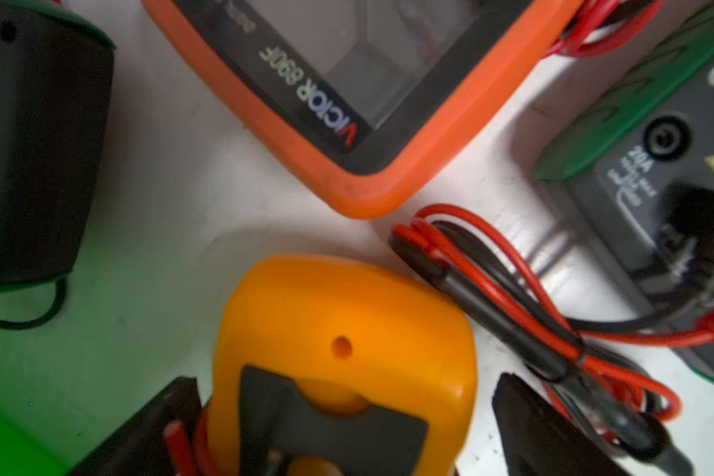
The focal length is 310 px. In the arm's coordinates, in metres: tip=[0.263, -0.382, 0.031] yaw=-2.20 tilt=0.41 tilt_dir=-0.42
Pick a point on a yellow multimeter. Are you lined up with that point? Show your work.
Yellow multimeter: at (341, 325)
Where the gripper would land: (346, 388)
Offset right in the picture: about 0.001 m
Offset up in the picture: about 0.028 m
Picture right, in the arm's axes = (cos(yaw), sin(yaw)) = (cos(-2.20), sin(-2.20)) = (-0.589, -0.808)
Picture up, in the arm's axes = (-sin(yaw), cos(yaw)) = (0.808, -0.589)
Move = offset right * picture right + offset up * picture up = 0.001 * (-0.589, -0.808) + 0.028 * (0.808, -0.589) = (0.022, -0.017) m
Target = tip + move = (0.263, -0.382) + (0.022, -0.017) = (0.285, -0.399) m
Distance to move = sqrt(0.022^2 + (-0.017)^2) = 0.028 m
Lined up (within 0.02 m)? 0.028 >= 0.02, so no
